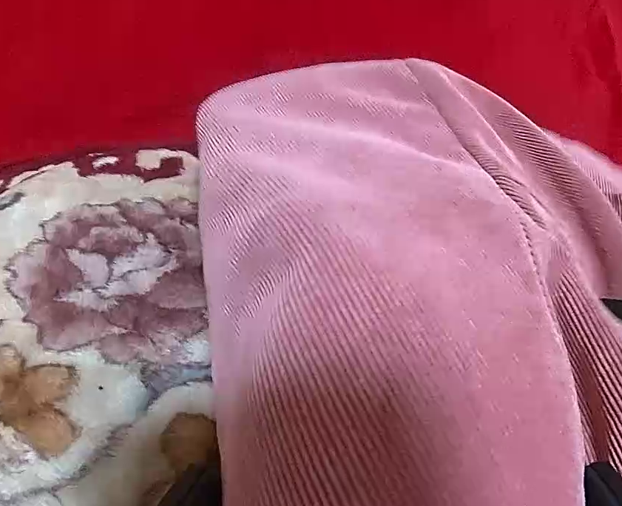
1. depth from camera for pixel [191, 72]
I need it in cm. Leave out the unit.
41
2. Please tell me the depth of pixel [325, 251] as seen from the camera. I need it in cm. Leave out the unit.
11
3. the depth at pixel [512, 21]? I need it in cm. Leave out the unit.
44
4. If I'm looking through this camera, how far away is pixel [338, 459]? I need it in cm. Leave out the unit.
8
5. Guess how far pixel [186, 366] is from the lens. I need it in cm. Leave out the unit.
19
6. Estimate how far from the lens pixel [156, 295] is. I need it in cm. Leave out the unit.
22
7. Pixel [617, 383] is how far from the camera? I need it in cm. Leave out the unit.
10
